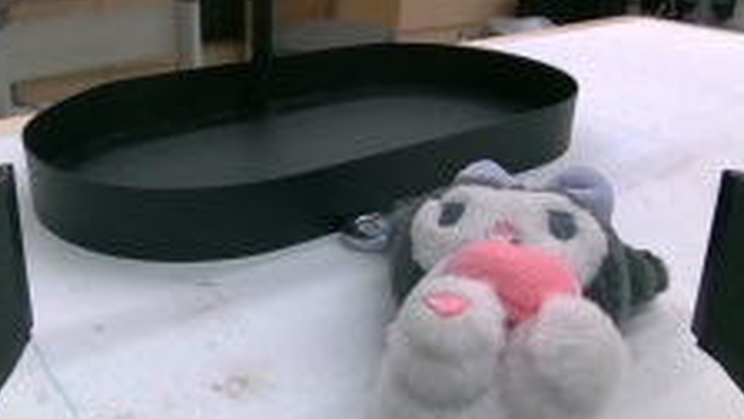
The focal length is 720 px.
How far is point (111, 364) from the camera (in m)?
0.21
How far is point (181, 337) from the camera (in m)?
0.22
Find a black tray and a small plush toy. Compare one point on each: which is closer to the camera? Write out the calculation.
Black tray: pixel (207, 164), depth ≈ 34.8 cm
Small plush toy: pixel (506, 350), depth ≈ 14.4 cm
Depths: 14.4 < 34.8
Answer: small plush toy
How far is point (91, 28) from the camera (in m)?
1.91
